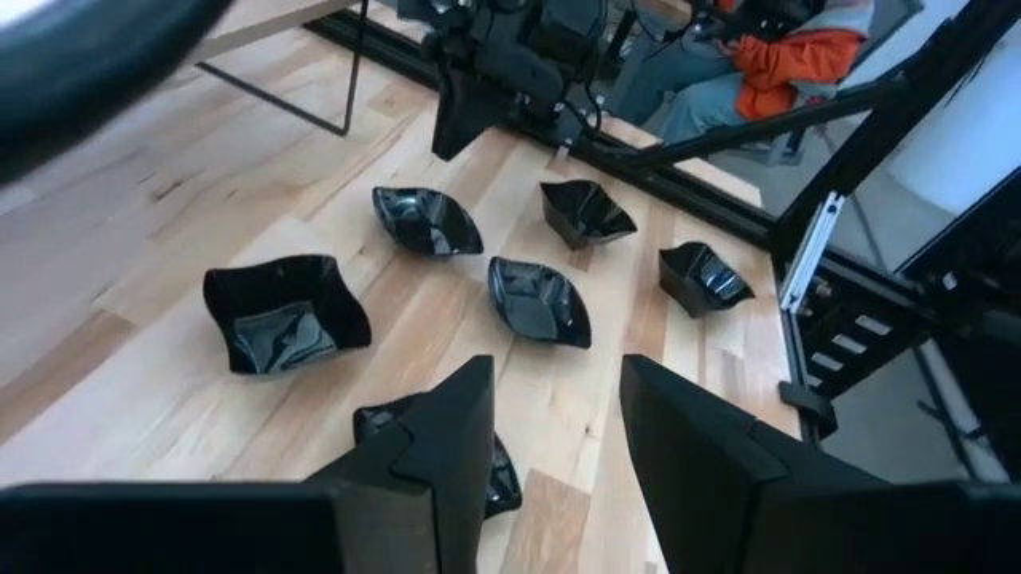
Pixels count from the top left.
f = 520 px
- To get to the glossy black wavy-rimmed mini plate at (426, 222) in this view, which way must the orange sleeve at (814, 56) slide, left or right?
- Left.
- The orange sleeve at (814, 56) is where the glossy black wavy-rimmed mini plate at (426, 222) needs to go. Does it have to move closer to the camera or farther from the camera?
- Farther.
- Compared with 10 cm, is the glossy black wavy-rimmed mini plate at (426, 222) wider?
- No.
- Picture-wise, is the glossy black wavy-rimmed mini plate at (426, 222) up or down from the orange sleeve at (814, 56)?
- Down.
